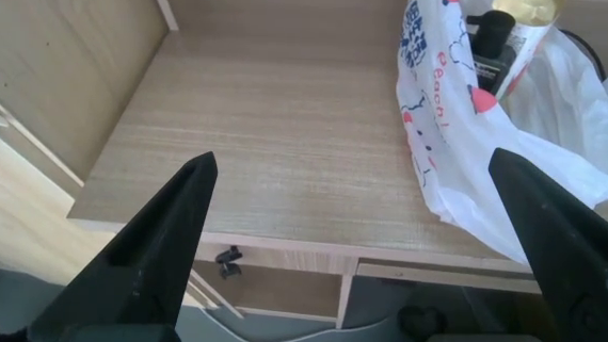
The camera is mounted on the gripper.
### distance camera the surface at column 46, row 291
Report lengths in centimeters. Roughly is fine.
Approx. 101 cm

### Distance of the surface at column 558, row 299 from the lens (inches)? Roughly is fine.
Approx. 4 in

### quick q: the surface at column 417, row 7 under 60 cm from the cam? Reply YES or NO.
YES

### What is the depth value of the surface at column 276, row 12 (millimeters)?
Approx. 544 mm

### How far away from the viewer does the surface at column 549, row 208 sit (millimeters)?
Approx. 94 mm

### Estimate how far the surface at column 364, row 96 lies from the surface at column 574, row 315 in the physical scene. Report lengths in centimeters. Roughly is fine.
Approx. 38 cm

